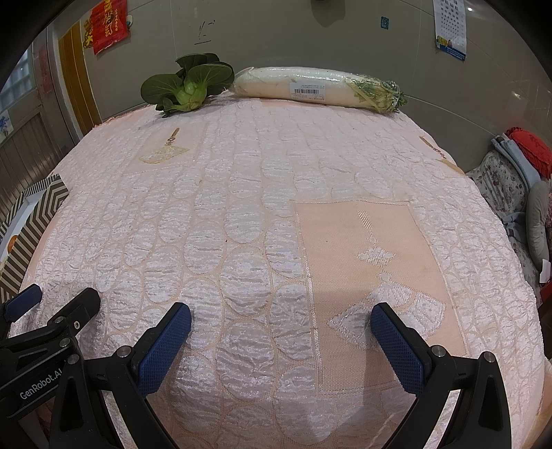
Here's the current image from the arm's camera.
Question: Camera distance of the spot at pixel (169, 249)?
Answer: 5.4 in.

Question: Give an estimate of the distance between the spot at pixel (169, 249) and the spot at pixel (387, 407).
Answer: 6.7 in.

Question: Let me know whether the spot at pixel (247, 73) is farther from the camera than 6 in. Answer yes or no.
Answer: Yes.

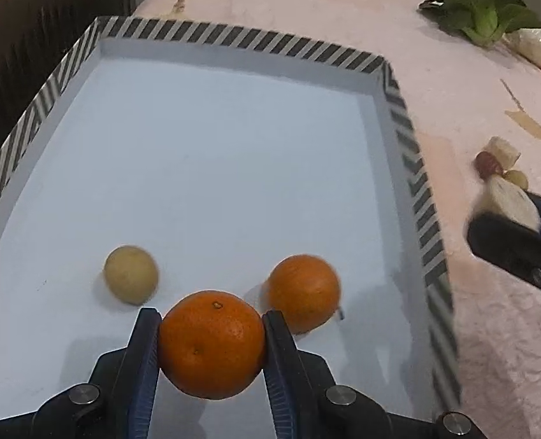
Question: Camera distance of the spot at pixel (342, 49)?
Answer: 10.7 in.

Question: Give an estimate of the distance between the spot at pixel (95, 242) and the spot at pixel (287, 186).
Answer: 4.4 in.

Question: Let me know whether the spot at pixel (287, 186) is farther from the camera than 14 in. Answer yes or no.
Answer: No.

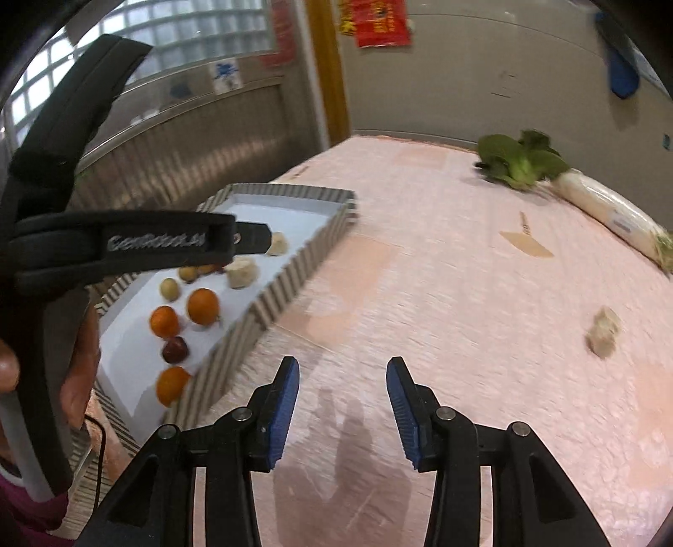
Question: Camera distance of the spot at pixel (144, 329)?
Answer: 9.0 in.

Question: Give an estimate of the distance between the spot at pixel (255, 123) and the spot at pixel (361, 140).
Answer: 10.5 in.

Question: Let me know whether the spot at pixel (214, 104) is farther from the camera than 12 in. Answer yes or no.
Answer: Yes.

